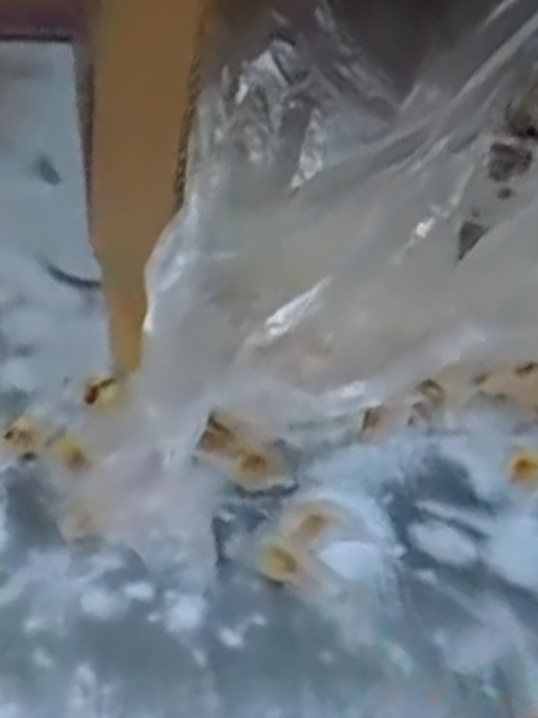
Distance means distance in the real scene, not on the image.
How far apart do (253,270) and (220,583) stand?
0.152 metres

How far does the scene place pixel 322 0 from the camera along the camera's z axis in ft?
1.855

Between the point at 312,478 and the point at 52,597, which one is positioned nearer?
the point at 52,597

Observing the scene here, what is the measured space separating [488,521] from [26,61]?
20.11 inches

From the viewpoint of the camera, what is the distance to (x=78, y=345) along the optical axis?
65.4 cm

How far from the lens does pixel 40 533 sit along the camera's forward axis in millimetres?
540

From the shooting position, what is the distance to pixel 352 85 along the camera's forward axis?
0.568 metres

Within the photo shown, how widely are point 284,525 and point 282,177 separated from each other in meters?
0.166

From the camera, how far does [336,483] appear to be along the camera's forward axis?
0.601 meters

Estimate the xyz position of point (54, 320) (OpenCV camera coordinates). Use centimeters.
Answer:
(-12.6, -2.2, 67.0)

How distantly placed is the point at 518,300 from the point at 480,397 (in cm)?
14.3

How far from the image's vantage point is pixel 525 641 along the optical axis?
545mm

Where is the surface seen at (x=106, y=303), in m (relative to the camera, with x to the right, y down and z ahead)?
(-0.098, -0.033, 0.690)

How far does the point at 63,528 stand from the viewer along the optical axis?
21.28 inches

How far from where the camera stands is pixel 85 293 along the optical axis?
2.277 ft

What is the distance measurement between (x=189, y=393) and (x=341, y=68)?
0.562 ft

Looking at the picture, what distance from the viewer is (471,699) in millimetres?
510

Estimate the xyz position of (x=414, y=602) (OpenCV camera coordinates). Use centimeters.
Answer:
(7.0, 11.8, 55.0)

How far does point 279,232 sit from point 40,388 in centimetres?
16.0

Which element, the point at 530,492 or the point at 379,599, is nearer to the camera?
the point at 379,599
